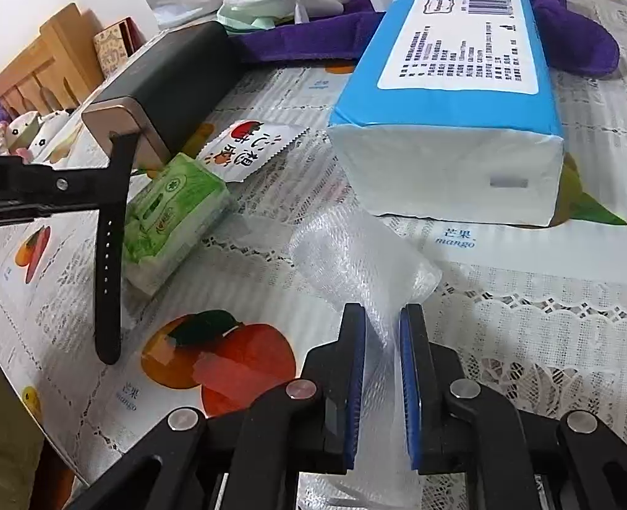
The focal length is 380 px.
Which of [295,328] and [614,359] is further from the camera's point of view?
[295,328]

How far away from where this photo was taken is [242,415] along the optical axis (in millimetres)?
82

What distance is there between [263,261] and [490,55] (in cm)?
14.1

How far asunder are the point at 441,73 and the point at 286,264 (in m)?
0.109

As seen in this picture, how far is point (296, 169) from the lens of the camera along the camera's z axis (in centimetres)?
21.8

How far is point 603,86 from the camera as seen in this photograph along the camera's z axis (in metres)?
0.177

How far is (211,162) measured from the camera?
23.9cm

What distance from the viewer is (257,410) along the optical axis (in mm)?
77

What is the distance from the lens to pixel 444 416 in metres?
0.075

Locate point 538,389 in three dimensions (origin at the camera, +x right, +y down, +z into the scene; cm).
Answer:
(7.7, 5.0, 11.2)

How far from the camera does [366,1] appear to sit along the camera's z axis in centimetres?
33.9

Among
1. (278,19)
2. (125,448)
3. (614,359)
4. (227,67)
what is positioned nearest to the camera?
(614,359)

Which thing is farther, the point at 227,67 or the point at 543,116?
the point at 227,67

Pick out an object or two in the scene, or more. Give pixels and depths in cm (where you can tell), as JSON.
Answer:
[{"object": "clear bubble-wrap bag", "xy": [367, 267]}, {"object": "blue tissue pack", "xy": [454, 95], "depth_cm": 12.4}, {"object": "green tissue pack", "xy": [176, 212], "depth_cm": 19.0}, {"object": "purple towel", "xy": [349, 30], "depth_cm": 24.6}, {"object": "snack sachet", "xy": [250, 146], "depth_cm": 23.6}, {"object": "strap", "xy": [110, 242], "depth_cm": 17.3}]

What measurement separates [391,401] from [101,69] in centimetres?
114.2

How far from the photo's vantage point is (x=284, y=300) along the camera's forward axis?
0.556 ft

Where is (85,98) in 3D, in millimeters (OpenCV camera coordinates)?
(-705, -430, 918)
